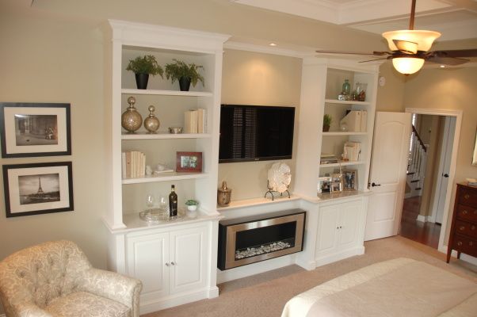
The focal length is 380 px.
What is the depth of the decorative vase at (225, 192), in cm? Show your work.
Endpoints: (225, 180), (223, 207)
True size ≈ 27.9 cm
Size in the image = √((225 - 223)² + (207 - 180)²) = 27 px
Distance from the camera = focal length × true size / size in the image = 380 × 27.9 / 27 = 392.7 cm
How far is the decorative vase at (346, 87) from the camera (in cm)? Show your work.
Endpoints: (346, 79), (345, 94)
True size ≈ 20.2 cm
Size in the image = √((346 - 345)² + (94 - 79)²) = 15 px
Distance from the camera = focal length × true size / size in the image = 380 × 20.2 / 15 = 511.7 cm
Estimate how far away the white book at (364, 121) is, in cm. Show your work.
Endpoints: (363, 110), (363, 132)
True size ≈ 29.3 cm
Size in the image = 132 - 110 = 22 px
Distance from the camera = focal length × true size / size in the image = 380 × 29.3 / 22 = 506.1 cm
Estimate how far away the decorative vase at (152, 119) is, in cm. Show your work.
Endpoints: (154, 106), (146, 131)
True size ≈ 22.9 cm
Size in the image = √((154 - 146)² + (131 - 106)²) = 26 px
Distance from the camera = focal length × true size / size in the image = 380 × 22.9 / 26 = 334.7 cm
